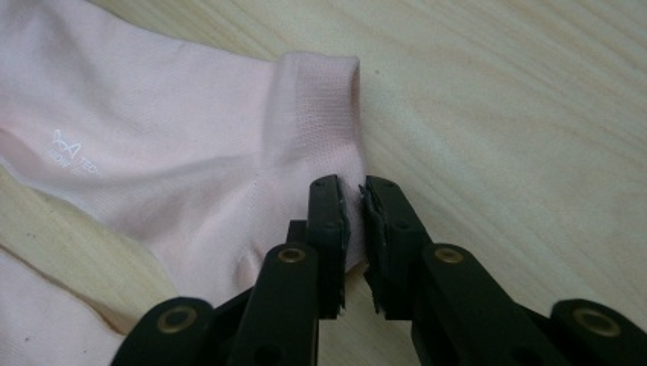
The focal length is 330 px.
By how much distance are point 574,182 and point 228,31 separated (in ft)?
0.45

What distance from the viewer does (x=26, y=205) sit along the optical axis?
124 mm

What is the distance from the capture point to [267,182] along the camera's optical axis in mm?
99

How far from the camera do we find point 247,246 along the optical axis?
3.83 inches

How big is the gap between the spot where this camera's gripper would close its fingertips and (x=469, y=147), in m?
0.05

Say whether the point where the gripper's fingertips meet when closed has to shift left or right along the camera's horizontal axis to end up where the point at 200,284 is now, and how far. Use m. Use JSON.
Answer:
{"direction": "left", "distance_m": 0.045}

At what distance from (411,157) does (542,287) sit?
0.06 metres

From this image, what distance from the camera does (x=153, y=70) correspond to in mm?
110

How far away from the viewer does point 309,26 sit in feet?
0.41

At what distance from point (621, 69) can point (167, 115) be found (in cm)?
15.9

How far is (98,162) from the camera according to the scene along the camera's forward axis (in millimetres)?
105

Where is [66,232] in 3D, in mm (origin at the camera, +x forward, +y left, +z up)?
(122, 95, -18)

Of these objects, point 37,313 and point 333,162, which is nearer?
point 333,162

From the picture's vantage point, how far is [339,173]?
97 mm

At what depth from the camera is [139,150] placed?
0.10 meters

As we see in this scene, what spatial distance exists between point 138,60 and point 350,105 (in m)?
0.07

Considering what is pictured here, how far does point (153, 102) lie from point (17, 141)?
0.05m

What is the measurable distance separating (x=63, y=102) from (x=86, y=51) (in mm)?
21

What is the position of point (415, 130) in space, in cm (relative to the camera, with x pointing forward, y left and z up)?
(11.9, -3.4, 1.9)

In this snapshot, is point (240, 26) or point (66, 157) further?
point (240, 26)

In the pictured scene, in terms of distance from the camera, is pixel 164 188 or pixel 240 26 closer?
pixel 164 188

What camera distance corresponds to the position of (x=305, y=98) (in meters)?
0.10

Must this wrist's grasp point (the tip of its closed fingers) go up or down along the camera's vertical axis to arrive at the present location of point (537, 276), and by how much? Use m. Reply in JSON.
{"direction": "down", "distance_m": 0.023}

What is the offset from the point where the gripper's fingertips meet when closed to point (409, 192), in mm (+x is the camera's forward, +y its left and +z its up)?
(4, -22, 5)

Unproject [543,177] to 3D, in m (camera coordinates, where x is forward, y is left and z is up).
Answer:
(0.114, -0.077, 0.002)
